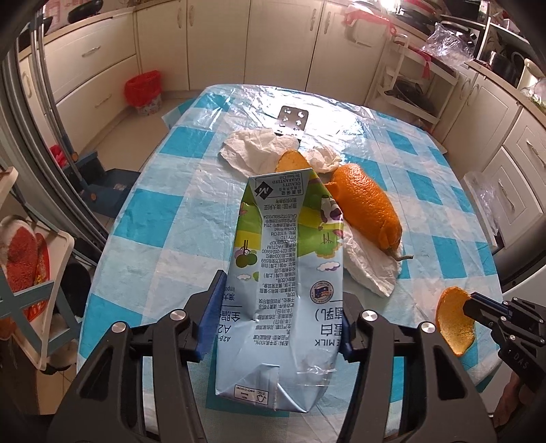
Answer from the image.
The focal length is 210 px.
Next: depth of the surface at x=395, y=81 minus depth of the surface at x=207, y=156. Reply in plain English.
Answer:
Along the optical axis, the surface at x=395, y=81 is offset behind the surface at x=207, y=156 by 21.9 inches.
Which one is more distant from the lens: the surface at x=203, y=368 or the surface at x=358, y=74? Reply in plain English.
Answer:
Comparing the surface at x=358, y=74 and the surface at x=203, y=368, the more distant object is the surface at x=358, y=74.
How far into the scene is the surface at x=388, y=266, counting from the camera? Reply in plain English.
Answer:
The surface at x=388, y=266 lies at roughly 6.3 inches from the camera.
Depth estimate for the surface at x=230, y=199, please. Reply in plain English.
Answer:
The z-distance from the camera to the surface at x=230, y=199 is 7.5 inches.
Quick one: depth of the surface at x=285, y=229? Reply in plain English.
Answer:
From the lens, the surface at x=285, y=229 is about 4.3 inches away.
How distant is the surface at x=388, y=266 from the surface at x=207, y=156? Reply in plain English.
Answer:
The straight-line distance between the surface at x=207, y=156 and the surface at x=388, y=266 is 8.4 inches.
Measure the straight-line distance from the surface at x=285, y=229 to the surface at x=203, y=368. Reply in plain English.
Answer:
Taking depth into account, the surface at x=285, y=229 and the surface at x=203, y=368 are 4.2 inches apart.
